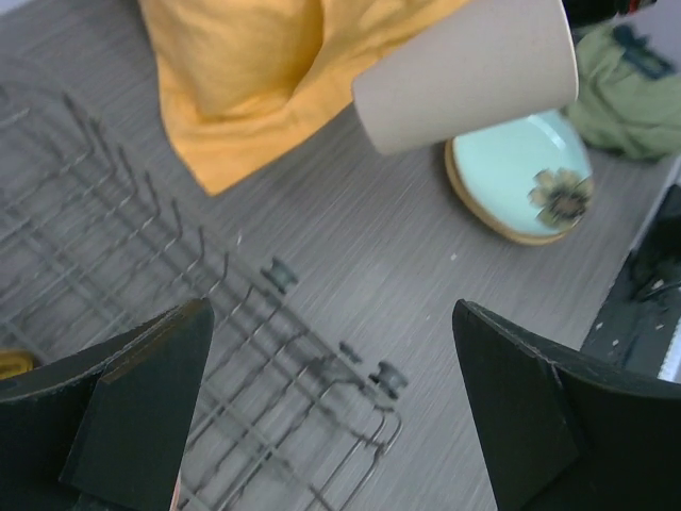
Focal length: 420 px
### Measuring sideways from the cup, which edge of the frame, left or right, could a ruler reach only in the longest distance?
left

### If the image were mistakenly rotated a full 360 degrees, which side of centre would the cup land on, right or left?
right

